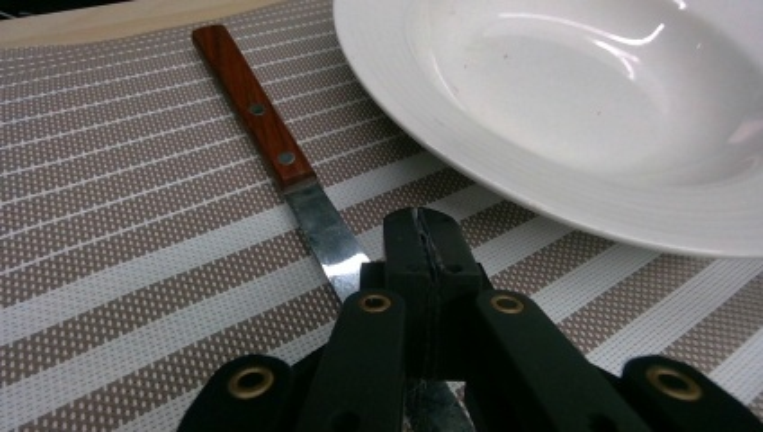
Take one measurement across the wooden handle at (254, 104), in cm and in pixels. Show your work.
True size ≈ 1.2 cm
Edge pixels: (238, 114), (266, 97)
Size in the image = √((266 - 238)² + (114 - 97)²) = 33 px
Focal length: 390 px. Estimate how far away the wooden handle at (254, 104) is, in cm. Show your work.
Distance from the camera = focal length · true size / size in the image = 390 · 1.2 / 33 = 14.2 cm
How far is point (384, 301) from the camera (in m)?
0.07
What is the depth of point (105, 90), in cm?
15.7
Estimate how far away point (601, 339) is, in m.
0.12
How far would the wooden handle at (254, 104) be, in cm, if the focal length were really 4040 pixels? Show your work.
Distance from the camera = focal length · true size / size in the image = 4040 · 1.2 / 33 = 146.9 cm
